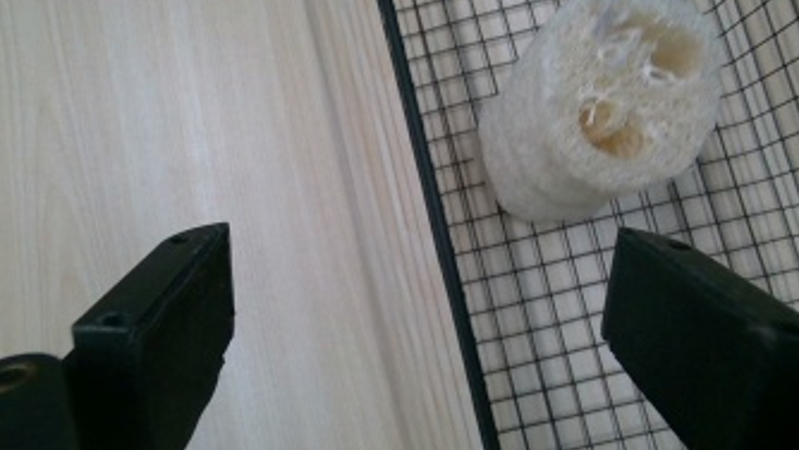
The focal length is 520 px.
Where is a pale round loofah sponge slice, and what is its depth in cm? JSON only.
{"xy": [599, 120], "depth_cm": 15.5}
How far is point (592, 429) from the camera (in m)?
0.218
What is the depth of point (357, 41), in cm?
24.6
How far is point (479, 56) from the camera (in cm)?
24.0
